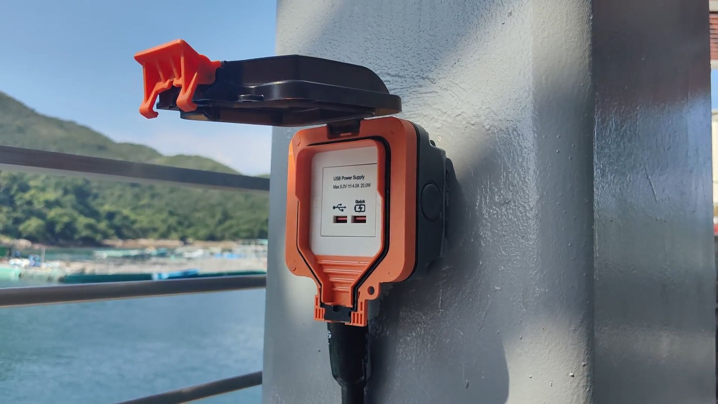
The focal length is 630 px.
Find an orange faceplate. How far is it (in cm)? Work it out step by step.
Position in the image: (399, 219)
Endpoints: (347, 323), (370, 120)
Size in pixels = sqrt((370 - 347)**2 + (323 - 120)**2) = 204 px
True size ~ 13.0 cm
Distance from the camera = focal length * true size / size in pixels = 630 * 13.0 / 204 = 40.1 cm
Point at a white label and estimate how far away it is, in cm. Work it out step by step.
Position in the image: (345, 203)
Endpoints: (345, 149), (345, 255)
Size in pixels = 255 - 149 = 106 px
True size ~ 7.0 cm
Distance from the camera = focal length * true size / size in pixels = 630 * 7.0 / 106 = 41.6 cm
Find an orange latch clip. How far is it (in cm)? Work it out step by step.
Position in the image: (173, 73)
Endpoints: (144, 86), (218, 60)
Size in pixels = sqrt((218 - 144)**2 + (86 - 60)**2) = 78 px
True size ~ 4.6 cm
Distance from the camera = focal length * true size / size in pixels = 630 * 4.6 / 78 = 37.2 cm
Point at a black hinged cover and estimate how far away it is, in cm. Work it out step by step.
Position in the image: (288, 93)
Endpoints: (159, 96), (396, 96)
Size in pixels = 396 - 159 = 237 px
True size ~ 13.9 cm
Distance from the camera = focal length * true size / size in pixels = 630 * 13.9 / 237 = 36.9 cm
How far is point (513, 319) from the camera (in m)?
0.38
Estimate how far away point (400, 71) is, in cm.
45.2
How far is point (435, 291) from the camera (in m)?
0.42
